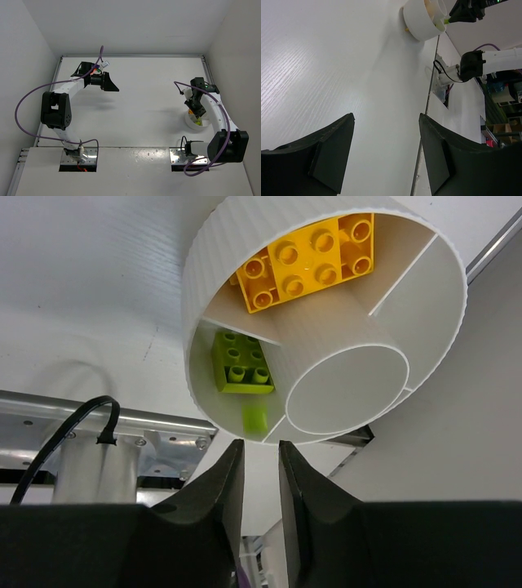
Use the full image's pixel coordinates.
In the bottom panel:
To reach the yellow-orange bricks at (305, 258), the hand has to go right.
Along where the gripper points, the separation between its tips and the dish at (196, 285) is 5.0 cm.
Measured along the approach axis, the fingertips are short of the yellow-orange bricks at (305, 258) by 5.7 cm.
